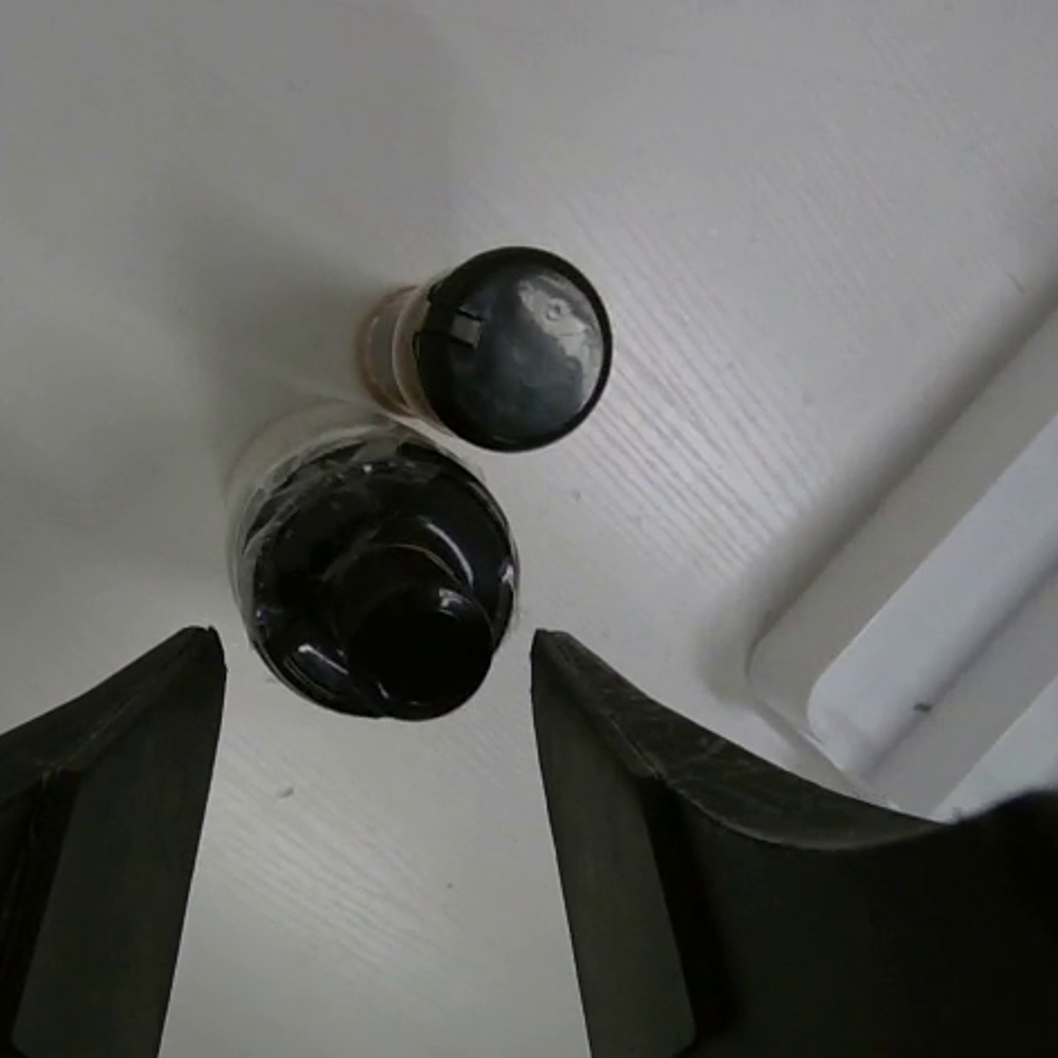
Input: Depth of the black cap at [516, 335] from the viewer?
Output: 174 mm
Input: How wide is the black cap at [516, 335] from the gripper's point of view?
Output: 41 mm
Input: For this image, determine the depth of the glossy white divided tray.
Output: 336 mm
